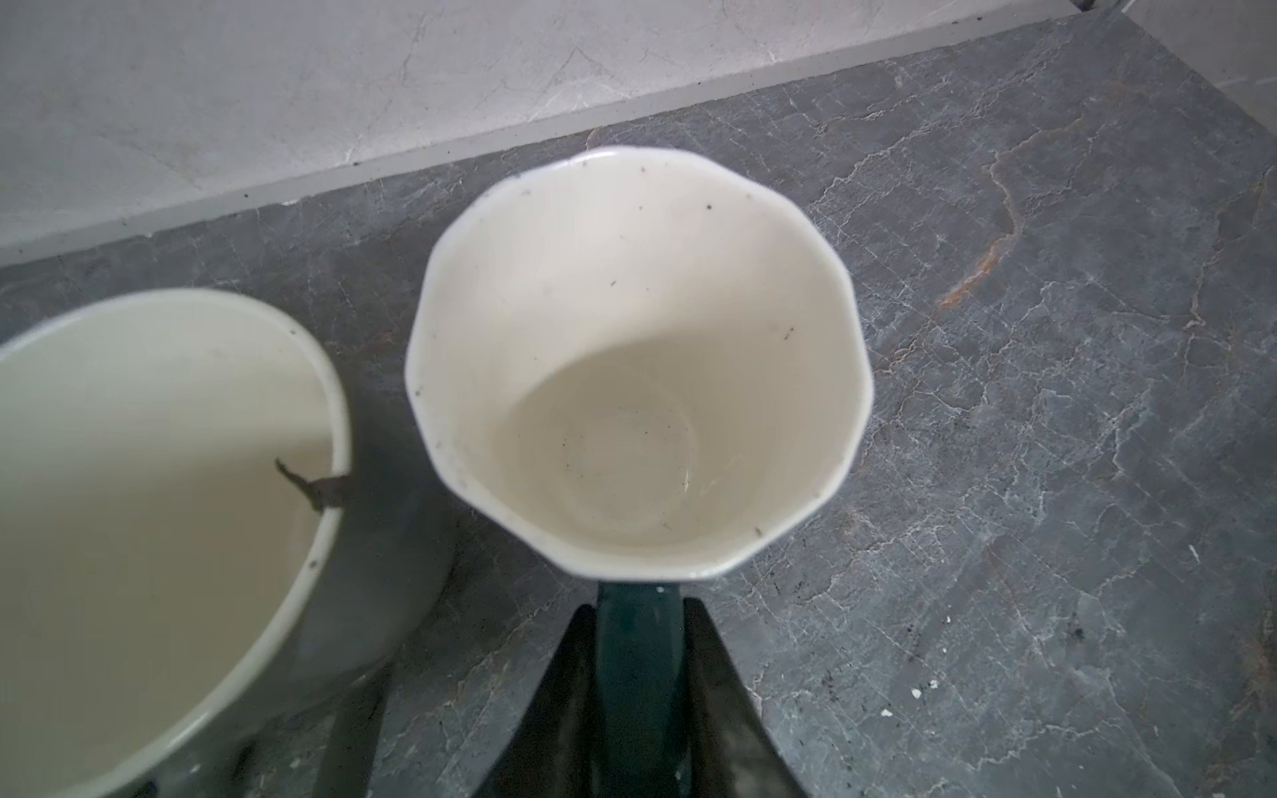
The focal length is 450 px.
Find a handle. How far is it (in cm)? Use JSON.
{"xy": [649, 724], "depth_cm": 6.8}
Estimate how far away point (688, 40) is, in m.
0.282
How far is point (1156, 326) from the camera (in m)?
0.228
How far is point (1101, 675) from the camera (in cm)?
16.5
